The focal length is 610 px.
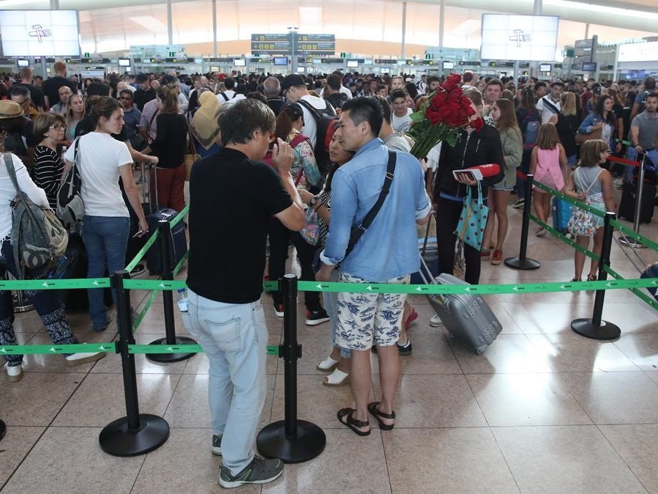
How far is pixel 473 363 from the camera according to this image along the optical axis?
172 inches

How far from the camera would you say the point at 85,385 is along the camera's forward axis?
402 cm

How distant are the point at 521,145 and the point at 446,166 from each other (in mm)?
1582

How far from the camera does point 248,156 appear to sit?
2.63 m

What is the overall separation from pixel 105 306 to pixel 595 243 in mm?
4605

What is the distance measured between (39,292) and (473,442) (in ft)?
9.87

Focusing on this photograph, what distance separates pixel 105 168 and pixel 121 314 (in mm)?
1549

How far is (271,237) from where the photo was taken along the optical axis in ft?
15.8

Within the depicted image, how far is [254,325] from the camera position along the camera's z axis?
2744 millimetres

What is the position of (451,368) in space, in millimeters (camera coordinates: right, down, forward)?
(859, 851, 4283)

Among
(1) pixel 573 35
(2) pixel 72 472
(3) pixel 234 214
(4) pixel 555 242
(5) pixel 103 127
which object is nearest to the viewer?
(3) pixel 234 214

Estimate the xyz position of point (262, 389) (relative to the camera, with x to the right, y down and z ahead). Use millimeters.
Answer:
(-313, 669, 2863)

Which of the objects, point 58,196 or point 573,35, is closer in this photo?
point 58,196

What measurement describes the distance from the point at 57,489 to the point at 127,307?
3.08 ft

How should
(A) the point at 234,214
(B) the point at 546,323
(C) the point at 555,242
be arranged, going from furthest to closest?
(C) the point at 555,242 > (B) the point at 546,323 > (A) the point at 234,214

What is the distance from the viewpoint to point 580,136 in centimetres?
960

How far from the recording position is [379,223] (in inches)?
121

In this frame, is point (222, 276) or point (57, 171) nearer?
point (222, 276)

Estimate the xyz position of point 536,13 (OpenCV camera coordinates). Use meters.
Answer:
(7.53, -8.44, 22.09)

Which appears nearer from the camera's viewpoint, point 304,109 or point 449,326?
point 449,326

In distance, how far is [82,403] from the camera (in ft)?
12.5

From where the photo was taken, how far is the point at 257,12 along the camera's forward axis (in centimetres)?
5536

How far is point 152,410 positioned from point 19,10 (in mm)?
15377
